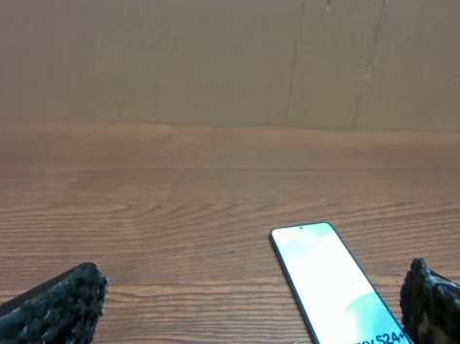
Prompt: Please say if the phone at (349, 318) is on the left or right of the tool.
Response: right

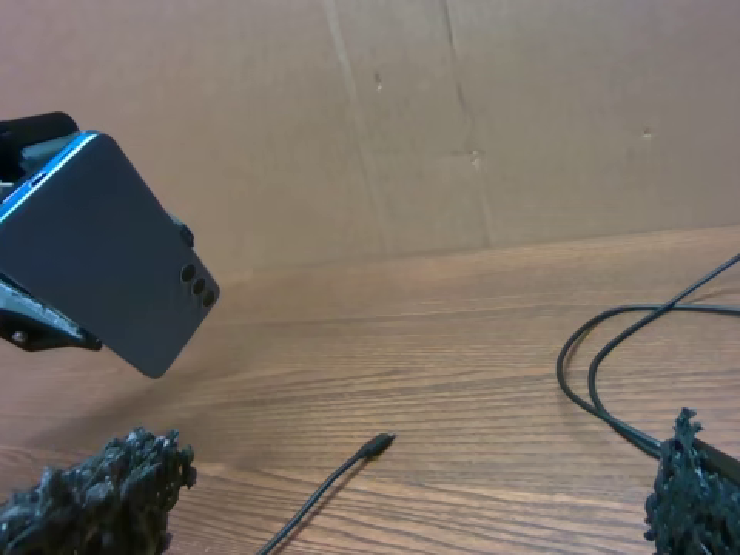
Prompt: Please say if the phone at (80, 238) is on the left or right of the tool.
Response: left

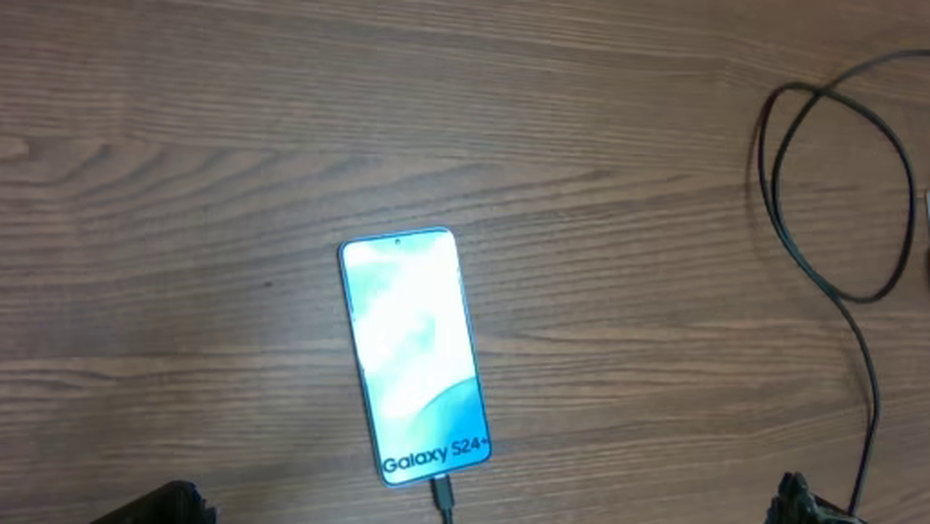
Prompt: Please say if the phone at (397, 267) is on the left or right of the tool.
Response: left

